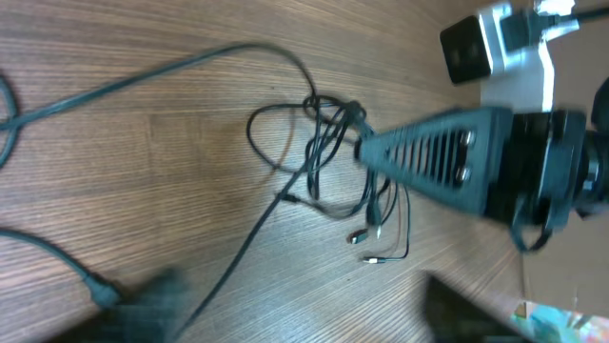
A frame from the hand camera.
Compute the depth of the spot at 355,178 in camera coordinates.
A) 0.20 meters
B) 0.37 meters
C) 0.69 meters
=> B
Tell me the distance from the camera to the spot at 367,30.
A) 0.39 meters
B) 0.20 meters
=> A
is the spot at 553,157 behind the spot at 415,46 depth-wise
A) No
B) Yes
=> A
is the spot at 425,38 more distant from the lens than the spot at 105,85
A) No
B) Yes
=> B
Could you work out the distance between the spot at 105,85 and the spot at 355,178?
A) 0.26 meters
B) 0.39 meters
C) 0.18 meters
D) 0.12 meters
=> A
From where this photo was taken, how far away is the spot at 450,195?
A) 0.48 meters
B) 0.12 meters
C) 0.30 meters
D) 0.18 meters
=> D
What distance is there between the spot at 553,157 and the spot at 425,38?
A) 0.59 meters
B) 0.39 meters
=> B
